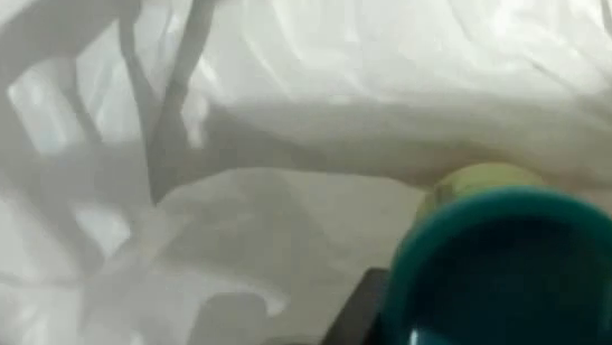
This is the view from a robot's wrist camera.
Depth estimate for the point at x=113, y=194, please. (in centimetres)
28 cm.
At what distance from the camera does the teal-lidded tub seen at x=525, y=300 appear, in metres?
0.15 m.
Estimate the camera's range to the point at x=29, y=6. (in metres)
0.27 m.
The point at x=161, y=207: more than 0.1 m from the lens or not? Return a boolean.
True
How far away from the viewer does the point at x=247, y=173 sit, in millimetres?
266 mm.
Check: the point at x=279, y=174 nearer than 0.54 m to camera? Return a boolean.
True
